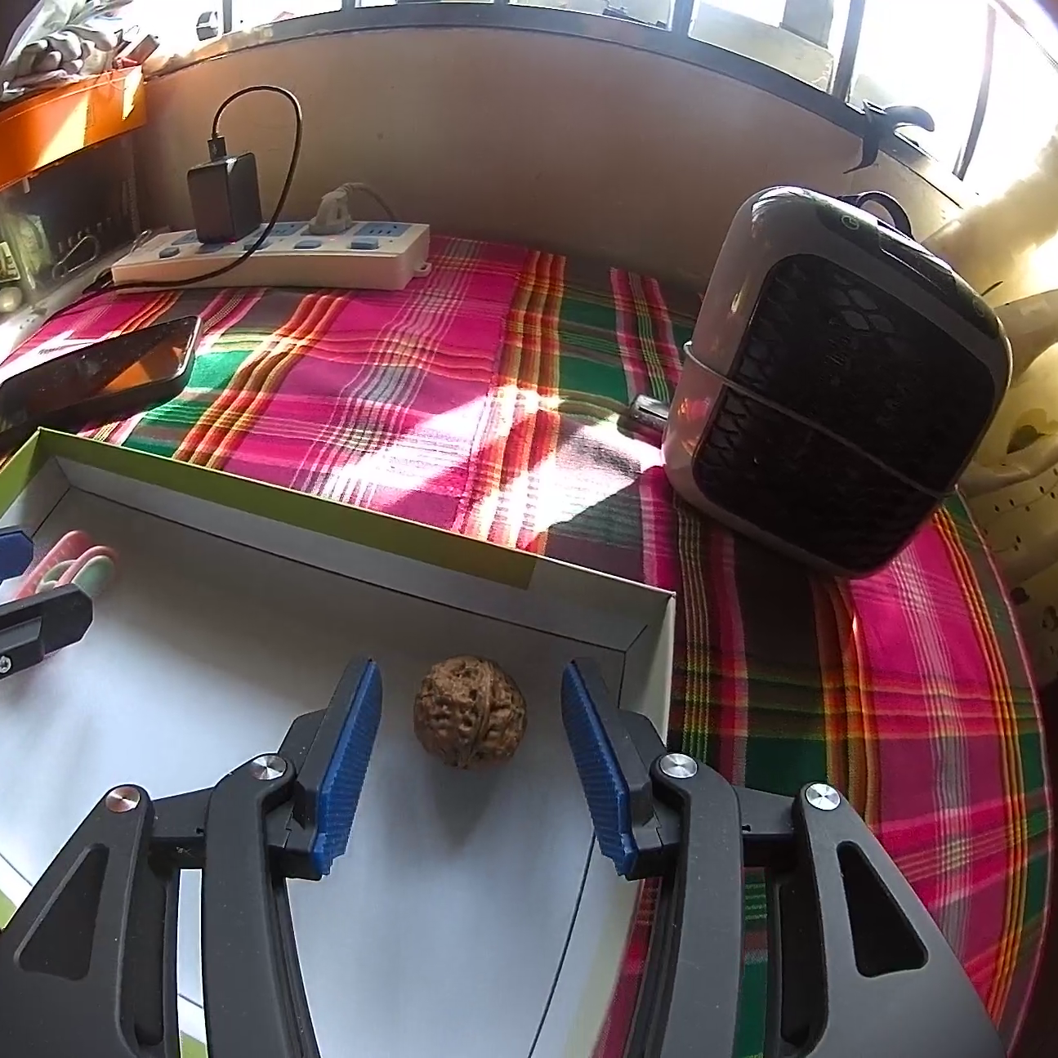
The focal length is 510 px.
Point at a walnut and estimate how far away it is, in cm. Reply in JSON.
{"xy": [468, 712], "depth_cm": 11.2}
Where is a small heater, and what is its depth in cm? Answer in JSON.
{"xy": [845, 377], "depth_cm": 11.6}
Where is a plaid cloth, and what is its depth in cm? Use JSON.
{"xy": [463, 399], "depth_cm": 22.0}
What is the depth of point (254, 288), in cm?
28.8
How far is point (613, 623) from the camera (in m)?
0.137
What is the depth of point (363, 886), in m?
0.104
